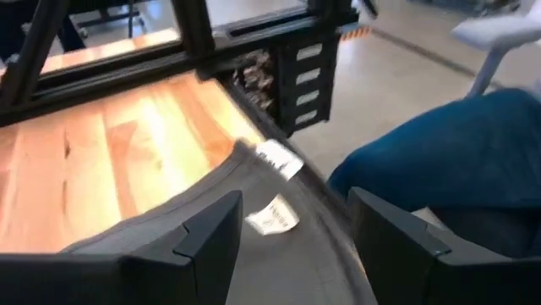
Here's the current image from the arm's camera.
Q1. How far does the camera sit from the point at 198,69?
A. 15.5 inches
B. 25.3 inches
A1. A

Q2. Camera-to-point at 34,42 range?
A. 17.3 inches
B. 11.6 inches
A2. B

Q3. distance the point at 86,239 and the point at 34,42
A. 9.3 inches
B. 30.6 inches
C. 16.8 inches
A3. A

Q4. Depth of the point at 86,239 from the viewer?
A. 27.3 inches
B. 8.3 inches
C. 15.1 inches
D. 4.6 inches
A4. B

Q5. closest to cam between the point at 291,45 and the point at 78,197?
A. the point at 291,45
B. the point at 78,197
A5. B

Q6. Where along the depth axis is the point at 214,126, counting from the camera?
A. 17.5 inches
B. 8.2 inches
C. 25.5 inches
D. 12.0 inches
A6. D

